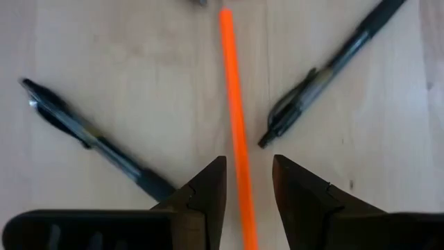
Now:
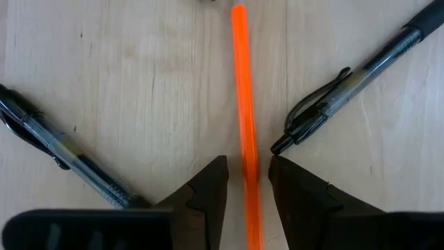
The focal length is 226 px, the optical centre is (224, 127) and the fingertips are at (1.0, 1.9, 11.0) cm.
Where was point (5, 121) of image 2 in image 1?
[37, 111]
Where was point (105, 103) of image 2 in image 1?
[118, 95]
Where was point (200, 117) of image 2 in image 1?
[197, 108]
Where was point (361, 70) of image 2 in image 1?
[326, 68]
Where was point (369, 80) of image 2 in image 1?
[332, 77]
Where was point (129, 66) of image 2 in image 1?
[136, 63]
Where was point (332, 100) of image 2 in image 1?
[304, 97]
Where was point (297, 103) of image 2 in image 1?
[277, 100]
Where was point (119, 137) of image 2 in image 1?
[131, 123]
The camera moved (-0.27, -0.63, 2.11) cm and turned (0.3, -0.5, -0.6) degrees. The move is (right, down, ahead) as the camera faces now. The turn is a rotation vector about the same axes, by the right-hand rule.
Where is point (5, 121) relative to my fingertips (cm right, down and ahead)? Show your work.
Match in image 1: (37, 111)
Lens distortion: small
With the camera's turn undone = (37, 111) rotated by (-0.3, 0.5, 0.6) degrees = (41, 110)
Disparity in x = 41 - 5 = 36 px
Pixels from centre = 41 - 224 = -183 px
Depth = (focal length * move right - pixels from centre * move ahead) / disparity = (226 * (-0.27) - (-183) * 2.11) / 36 = (-61.02 - (-386.13)) / 36 = 325.11 / 36 = 9.0 cm
Right of the camera ~ -8.9 cm
Down from the camera ~ -0.2 cm
Offset = (right, down, depth) - fingertips = (-8.9, -0.2, 9.0) - (1.0, 1.9, 11.0) = (-9.9, -2.1, -2.0) cm
Between the fingers? no
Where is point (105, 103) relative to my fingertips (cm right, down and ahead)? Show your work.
Match in image 1: (118, 95)
Lens distortion: small
With the camera's turn undone = (118, 95) rotated by (-0.3, 0.5, 0.6) degrees = (121, 95)
Disparity in x = 121 - 105 = 16 px
Pixels from centre = 121 - 224 = -103 px
Depth = (focal length * move right - pixels from centre * move ahead) / disparity = (226 * (-0.27) - (-103) * 2.11) / 16 = (-61.02 - (-217.33)) / 16 = 156.31 / 16 = 9.8 cm
Right of the camera = (x - centre x) * depth / focal length = (105 - 224) * 9.8 / 226 = -5.2 cm
Down from the camera = (y - centre y) * depth / focal length = (103 - 127) * 9.8 / 226 = -1.0 cm
Offset = (right, down, depth) - fingertips = (-5.2, -1.0, 9.8) - (1.0, 1.9, 11.0) = (-6.2, -2.9, -1.2) cm
Between the fingers? no
